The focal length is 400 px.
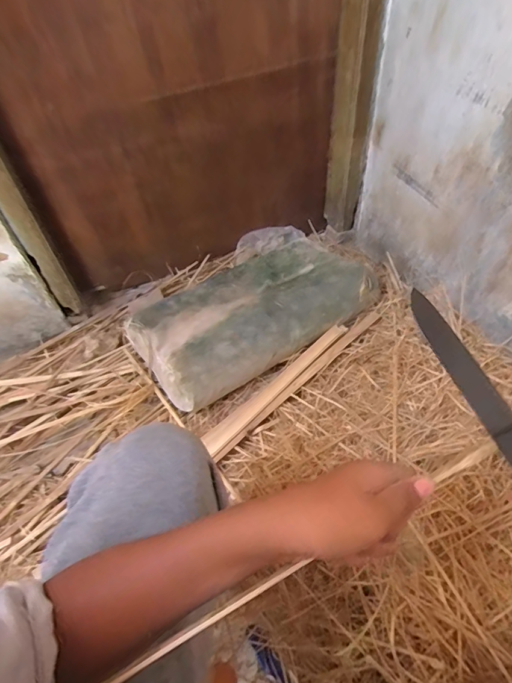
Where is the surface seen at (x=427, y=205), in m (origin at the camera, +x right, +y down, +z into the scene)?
(0.409, -0.326, 0.952)

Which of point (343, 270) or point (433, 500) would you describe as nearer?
point (433, 500)

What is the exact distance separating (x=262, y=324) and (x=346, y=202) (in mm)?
526

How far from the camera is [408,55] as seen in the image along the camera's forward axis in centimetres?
83.4

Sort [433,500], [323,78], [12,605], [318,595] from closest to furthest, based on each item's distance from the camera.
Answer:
1. [12,605]
2. [318,595]
3. [433,500]
4. [323,78]

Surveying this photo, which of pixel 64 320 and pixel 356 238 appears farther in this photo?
pixel 356 238

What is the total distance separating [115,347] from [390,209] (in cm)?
82.7

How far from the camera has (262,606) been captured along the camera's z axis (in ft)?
2.17

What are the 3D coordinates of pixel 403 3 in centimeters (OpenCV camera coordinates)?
(29.5, -67.4, 79.6)

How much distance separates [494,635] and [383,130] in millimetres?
1042

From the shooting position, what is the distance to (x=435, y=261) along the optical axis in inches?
38.17

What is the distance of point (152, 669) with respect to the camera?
0.36 m

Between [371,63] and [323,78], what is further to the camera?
[323,78]

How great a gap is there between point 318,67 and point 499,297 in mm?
696

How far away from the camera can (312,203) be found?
4.167ft

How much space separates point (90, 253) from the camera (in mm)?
1138

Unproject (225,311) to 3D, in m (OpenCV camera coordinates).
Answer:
(-0.077, -0.077, 1.011)

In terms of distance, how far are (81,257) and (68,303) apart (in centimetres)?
15.3

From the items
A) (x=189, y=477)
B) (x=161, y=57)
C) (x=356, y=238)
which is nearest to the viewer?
(x=189, y=477)

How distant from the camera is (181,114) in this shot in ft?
3.10

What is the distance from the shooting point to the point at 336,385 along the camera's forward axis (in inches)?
36.31

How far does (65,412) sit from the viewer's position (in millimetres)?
918

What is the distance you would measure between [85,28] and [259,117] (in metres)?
0.44
